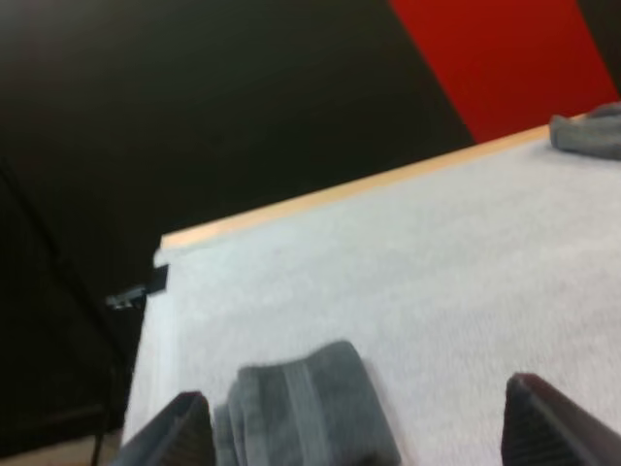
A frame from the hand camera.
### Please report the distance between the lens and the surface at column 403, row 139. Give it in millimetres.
1191 millimetres

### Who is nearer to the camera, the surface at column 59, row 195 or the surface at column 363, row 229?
the surface at column 363, row 229

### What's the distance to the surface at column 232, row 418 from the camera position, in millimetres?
544 millimetres

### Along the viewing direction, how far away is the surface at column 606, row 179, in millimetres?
770 millimetres

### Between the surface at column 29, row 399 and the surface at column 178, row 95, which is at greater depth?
the surface at column 29, row 399

